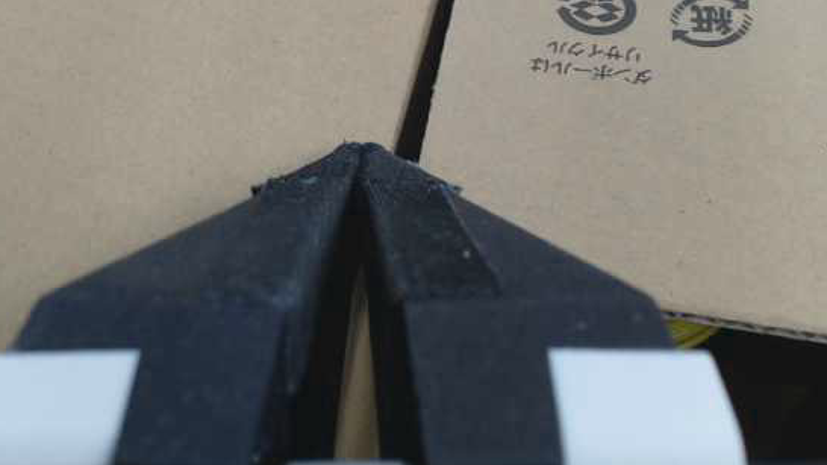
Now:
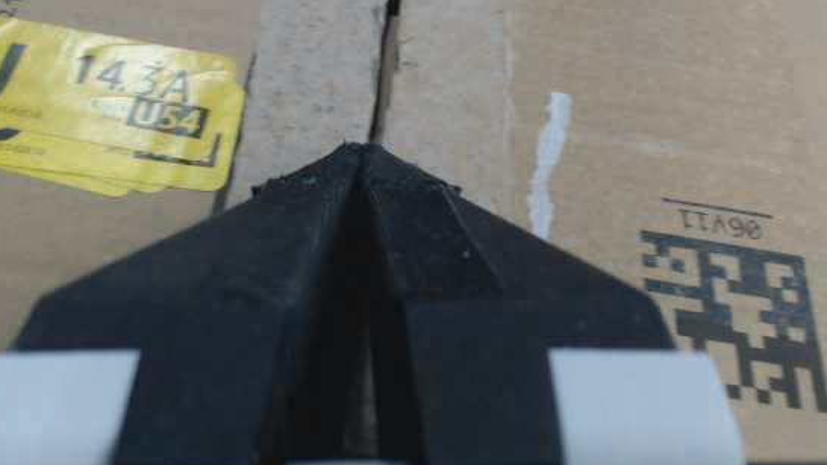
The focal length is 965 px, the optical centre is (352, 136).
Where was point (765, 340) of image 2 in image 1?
out of view
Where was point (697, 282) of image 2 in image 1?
out of view
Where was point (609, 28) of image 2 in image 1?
out of view
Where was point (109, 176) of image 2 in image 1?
moved
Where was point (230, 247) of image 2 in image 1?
on the gripper
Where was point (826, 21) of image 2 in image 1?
out of view
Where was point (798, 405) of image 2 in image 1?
out of view
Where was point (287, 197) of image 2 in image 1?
on the gripper
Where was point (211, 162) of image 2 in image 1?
moved
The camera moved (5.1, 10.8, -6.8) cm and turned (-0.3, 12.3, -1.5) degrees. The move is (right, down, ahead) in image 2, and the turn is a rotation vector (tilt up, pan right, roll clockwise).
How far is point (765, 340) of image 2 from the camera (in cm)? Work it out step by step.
Match in image 1: out of view, so can't triangulate
Estimated depth ≈ 17.7 cm
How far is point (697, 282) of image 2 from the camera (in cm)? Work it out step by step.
Match in image 1: out of view, so can't triangulate
Estimated depth ≈ 18.2 cm
